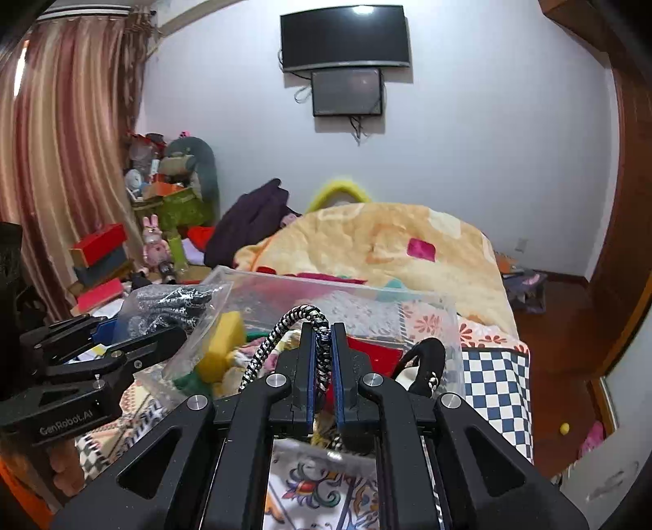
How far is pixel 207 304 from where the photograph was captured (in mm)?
142

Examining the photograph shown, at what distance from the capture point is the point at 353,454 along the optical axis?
0.362ft

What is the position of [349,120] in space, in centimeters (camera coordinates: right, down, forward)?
(14.3, -84.0, 130.0)

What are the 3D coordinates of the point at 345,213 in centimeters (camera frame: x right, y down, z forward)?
(6.4, -16.7, 81.1)

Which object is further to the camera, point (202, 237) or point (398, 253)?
point (202, 237)

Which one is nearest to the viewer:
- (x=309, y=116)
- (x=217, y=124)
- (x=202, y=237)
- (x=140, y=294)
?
(x=140, y=294)

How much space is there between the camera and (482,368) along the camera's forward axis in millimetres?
218

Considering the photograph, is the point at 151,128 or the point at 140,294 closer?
the point at 140,294

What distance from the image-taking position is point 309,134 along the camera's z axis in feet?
4.566

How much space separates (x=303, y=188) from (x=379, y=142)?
0.569m

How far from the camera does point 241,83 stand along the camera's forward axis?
127.6 centimetres

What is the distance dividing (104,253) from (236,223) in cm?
66.6

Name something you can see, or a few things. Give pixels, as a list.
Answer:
- clear plastic storage bin (326, 287)

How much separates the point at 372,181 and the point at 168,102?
5.611 feet

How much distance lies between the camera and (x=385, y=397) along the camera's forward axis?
0.223 feet

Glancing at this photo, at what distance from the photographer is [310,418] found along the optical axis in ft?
0.214

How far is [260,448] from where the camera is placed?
50 mm

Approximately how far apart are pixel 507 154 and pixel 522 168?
0.486 ft
